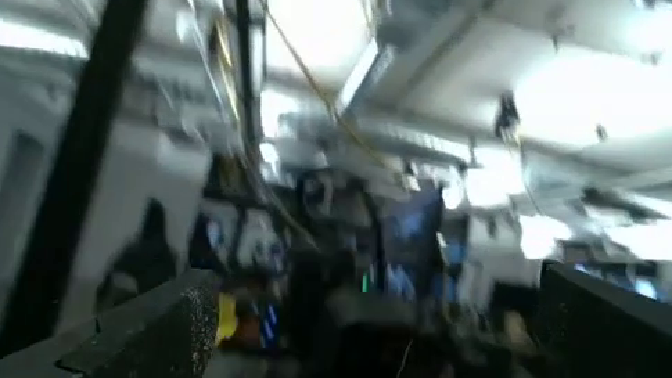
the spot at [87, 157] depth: 1.4 feet.
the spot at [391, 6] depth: 8.5 feet.
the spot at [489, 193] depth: 15.2 feet.
